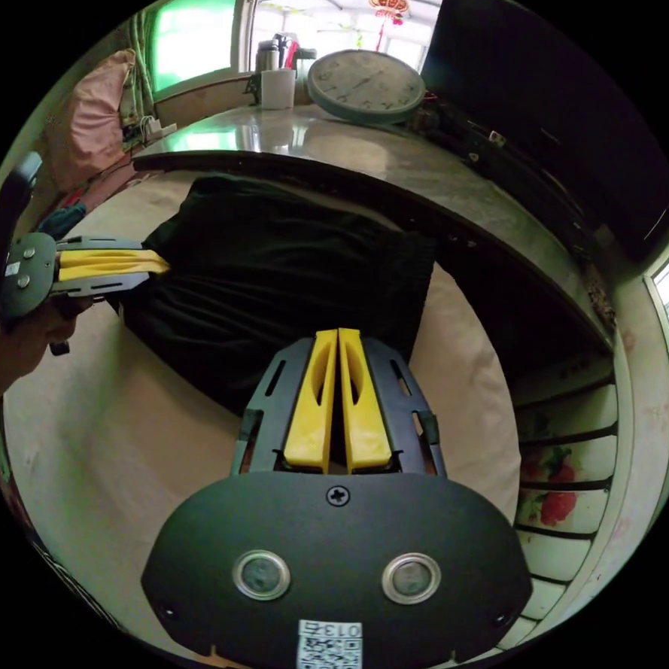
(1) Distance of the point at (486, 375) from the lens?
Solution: I'd say 222 millimetres.
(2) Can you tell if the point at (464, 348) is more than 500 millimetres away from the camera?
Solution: no
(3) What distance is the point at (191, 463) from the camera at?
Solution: Looks like 146 millimetres.
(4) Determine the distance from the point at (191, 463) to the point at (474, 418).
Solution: Somewhere around 300 millimetres.
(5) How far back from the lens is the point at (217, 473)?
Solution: Roughly 148 millimetres.
